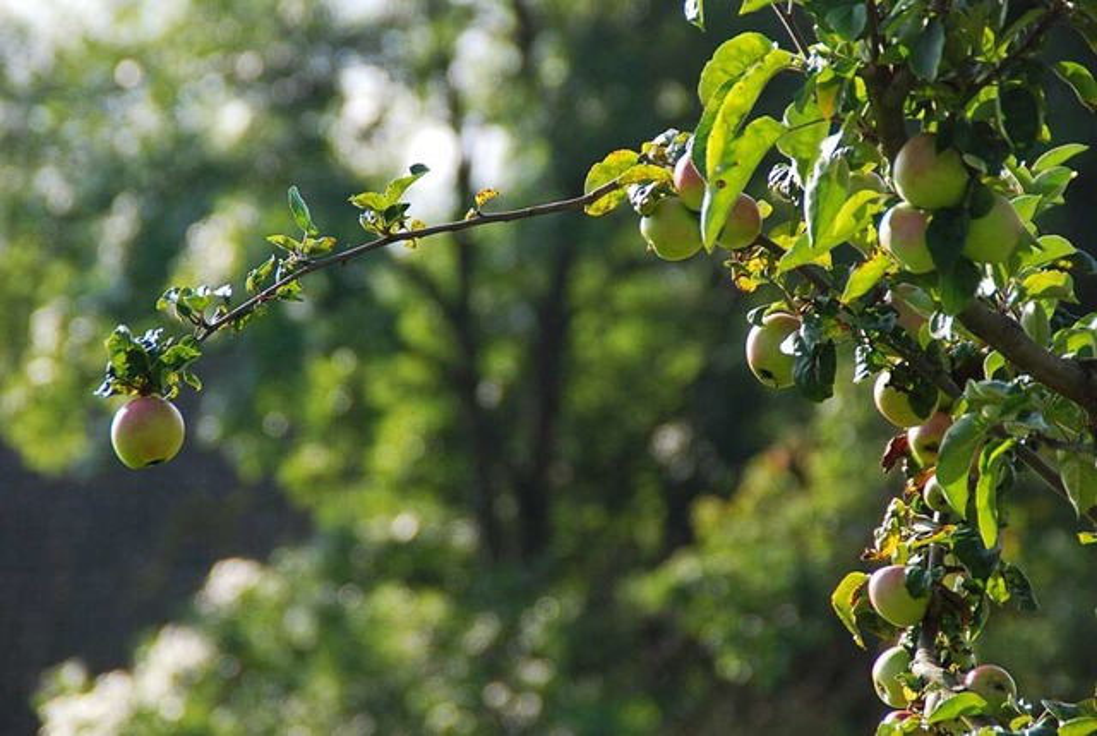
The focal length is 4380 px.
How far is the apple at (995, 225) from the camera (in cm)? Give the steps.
Endpoints: (1014, 207), (969, 258)
Actual size ~ 5.5 cm
Apparent size = sqrt((1014 - 969)**2 + (258 - 207)**2) = 68 px
Distance = focal length * actual size / apparent size = 4380 * 5.5 / 68 = 354.3 cm
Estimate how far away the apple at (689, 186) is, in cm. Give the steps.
Endpoints: (676, 162), (701, 209)
Actual size ~ 4.6 cm
Apparent size = sqrt((701 - 676)**2 + (209 - 162)**2) = 53 px
Distance = focal length * actual size / apparent size = 4380 * 4.6 / 53 = 380.2 cm
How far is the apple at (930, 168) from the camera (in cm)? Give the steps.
Endpoints: (929, 133), (929, 211)
Actual size ~ 6.3 cm
Apparent size = 211 - 133 = 78 px
Distance = focal length * actual size / apparent size = 4380 * 6.3 / 78 = 353.8 cm
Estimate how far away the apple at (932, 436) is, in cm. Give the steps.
Endpoints: (944, 412), (922, 468)
Actual size ~ 5.3 cm
Apparent size = sqrt((944 - 922)**2 + (468 - 412)**2) = 60 px
Distance = focal length * actual size / apparent size = 4380 * 5.3 / 60 = 386.9 cm
